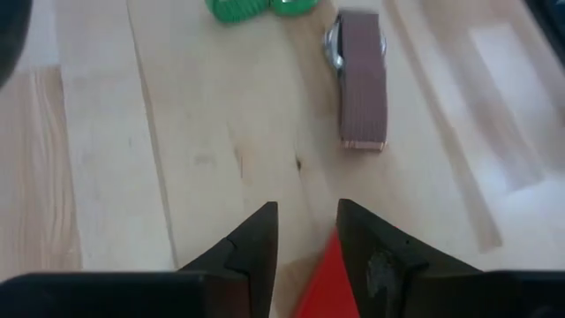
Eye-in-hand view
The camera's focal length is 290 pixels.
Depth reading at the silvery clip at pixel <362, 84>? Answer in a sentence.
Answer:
Seen from the camera, the silvery clip at pixel <362, 84> lies at a depth of 6.0 inches.
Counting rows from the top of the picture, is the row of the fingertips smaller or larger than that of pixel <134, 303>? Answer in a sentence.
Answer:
The row number is smaller for the fingertips.
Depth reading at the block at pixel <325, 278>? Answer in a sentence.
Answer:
Seen from the camera, the block at pixel <325, 278> lies at a depth of 5.7 inches.
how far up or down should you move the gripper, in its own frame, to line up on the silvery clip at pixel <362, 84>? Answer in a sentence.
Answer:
In the end effector frame, the vertical misalignment between the approach axis and the silvery clip at pixel <362, 84> is 1.7 inches up.
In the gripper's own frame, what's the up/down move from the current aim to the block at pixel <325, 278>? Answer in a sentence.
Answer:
The gripper's vertical error to the block at pixel <325, 278>, expressed in its own frame, is 2.0 inches down.
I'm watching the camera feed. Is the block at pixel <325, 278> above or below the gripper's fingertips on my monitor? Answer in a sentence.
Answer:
The block at pixel <325, 278> appears below the gripper's fingertips in the picture.
